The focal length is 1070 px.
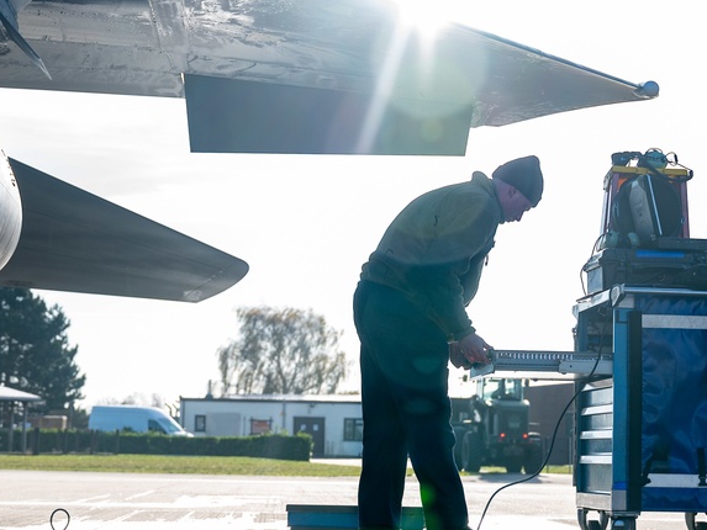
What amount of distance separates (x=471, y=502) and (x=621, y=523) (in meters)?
7.60

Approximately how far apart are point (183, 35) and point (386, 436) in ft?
6.49

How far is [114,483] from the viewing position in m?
15.2

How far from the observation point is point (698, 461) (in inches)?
189

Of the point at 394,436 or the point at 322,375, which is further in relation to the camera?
the point at 322,375

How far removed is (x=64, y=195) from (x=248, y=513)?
12.0 ft

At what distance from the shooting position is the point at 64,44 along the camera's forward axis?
17.1 ft

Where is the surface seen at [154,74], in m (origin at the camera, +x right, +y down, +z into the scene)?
(-1.00, -0.96, 5.43)

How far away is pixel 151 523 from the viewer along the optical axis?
281 inches

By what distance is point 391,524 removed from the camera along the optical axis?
4.52m

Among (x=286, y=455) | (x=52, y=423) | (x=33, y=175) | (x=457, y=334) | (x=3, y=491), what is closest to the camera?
(x=457, y=334)

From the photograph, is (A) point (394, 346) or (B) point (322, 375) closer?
(A) point (394, 346)

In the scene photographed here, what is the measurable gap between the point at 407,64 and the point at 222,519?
414 cm

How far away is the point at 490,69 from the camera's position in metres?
4.74

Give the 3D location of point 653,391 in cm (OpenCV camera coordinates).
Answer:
(137, 58, 482)

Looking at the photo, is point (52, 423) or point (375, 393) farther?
point (52, 423)

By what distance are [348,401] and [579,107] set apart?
5186 centimetres

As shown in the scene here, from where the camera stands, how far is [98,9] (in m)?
4.78

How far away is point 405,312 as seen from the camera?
4.27 meters

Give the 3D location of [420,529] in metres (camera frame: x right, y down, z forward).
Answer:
(0.34, 1.35, 5.45)

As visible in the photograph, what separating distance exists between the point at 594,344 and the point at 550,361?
1.62 ft

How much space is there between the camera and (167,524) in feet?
23.1

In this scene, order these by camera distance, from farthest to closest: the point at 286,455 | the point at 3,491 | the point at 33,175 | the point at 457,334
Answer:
the point at 286,455 > the point at 3,491 > the point at 33,175 > the point at 457,334
